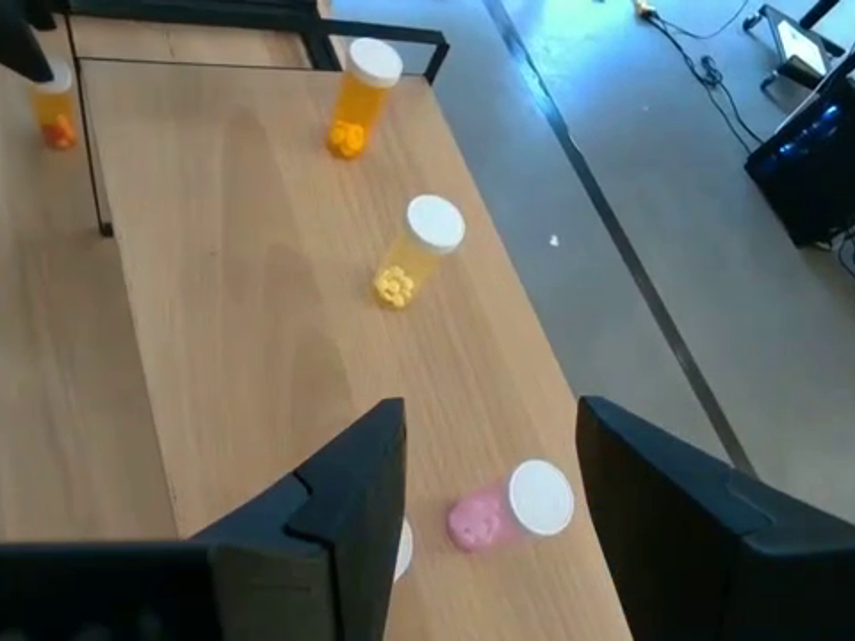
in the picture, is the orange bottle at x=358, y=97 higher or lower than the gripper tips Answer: higher
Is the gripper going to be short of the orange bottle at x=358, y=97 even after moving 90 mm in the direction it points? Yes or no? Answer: yes
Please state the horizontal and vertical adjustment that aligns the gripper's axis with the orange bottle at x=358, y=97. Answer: 55 mm to the left, then 60 mm up
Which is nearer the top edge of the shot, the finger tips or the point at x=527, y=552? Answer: the finger tips
